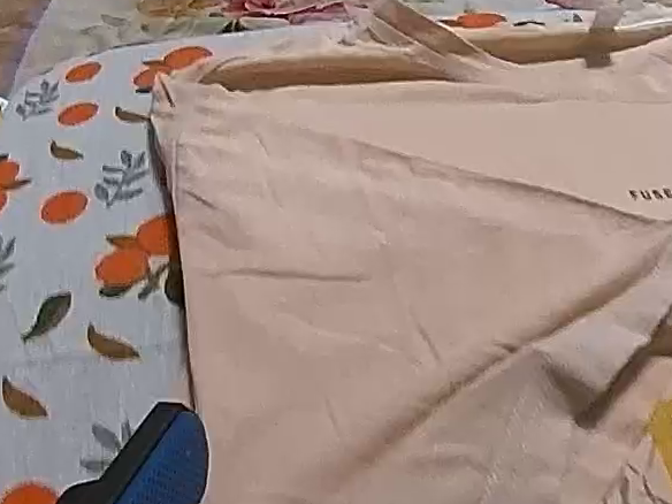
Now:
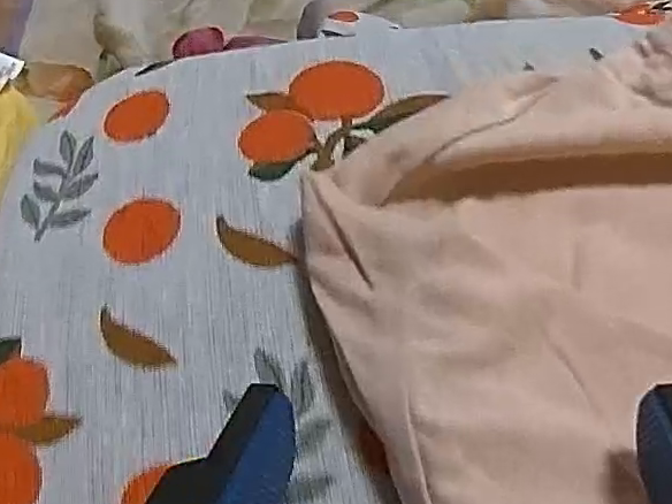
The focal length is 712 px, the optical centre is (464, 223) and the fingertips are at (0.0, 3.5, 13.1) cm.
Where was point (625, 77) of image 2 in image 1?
[334, 38]
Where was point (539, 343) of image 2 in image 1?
[247, 131]
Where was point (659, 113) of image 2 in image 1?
[344, 48]
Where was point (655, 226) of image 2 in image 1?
[333, 98]
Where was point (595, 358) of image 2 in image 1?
[274, 137]
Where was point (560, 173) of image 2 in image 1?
[289, 78]
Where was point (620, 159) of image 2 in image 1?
[322, 71]
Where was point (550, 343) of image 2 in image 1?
[253, 131]
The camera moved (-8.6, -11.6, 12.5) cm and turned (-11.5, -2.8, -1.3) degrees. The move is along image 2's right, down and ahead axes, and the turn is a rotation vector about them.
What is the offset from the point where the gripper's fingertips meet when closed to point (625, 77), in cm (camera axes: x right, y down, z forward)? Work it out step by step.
Match in image 1: (334, 38)
Lens distortion: small
Without the rotation = (334, 38) rotated by (11.5, 2.8, 1.3) degrees = (367, -126)
Disparity in x = 367 - 625 = -258 px
Pixels from centre = 367 - 464 = -97 px
Depth = (focal length * move right - pixels from centre * move ahead) / disparity = (712 * (-8.6) - (-97) * 12.5) / (-258) = (-6123.2 - (-1212.5)) / (-258) = -4910.7 / (-258) = 19.0 cm
Right of the camera = (x - centre x) * depth / focal length = (625 - 464) * 19.0 / 712 = 4.3 cm
Down from the camera = (y - centre y) * depth / focal length = (77 - 223) * 19.0 / 712 = -3.9 cm
Offset = (right, down, depth) - fingertips = (4.3, -3.9, 19.0) - (0.0, 3.5, 13.1) = (4.3, -7.4, 5.9) cm
Between the fingers? no
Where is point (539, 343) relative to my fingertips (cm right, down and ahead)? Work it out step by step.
Match in image 1: (247, 131)
Lens distortion: small
Without the rotation = (247, 131) rotated by (11.5, 2.8, 1.3) degrees = (279, -23)
Disparity in y = -23 - 343 = -366 px
Pixels from centre = -23 - 223 = -246 px
Depth = (focal length * move down - pixels from centre * move ahead) / disparity = (712 * (-11.6) - (-246) * 12.5) / (-366) = (-8259.2 - (-3075)) / (-366) = -5184.2 / (-366) = 14.2 cm
Right of the camera = (x - centre x) * depth / focal length = (539 - 464) * 14.2 / 712 = 1.5 cm
Down from the camera = (y - centre y) * depth / focal length = (343 - 223) * 14.2 / 712 = 2.4 cm
Offset = (right, down, depth) - fingertips = (1.5, 2.4, 14.2) - (0.0, 3.5, 13.1) = (1.5, -1.1, 1.1) cm
Between the fingers? maybe
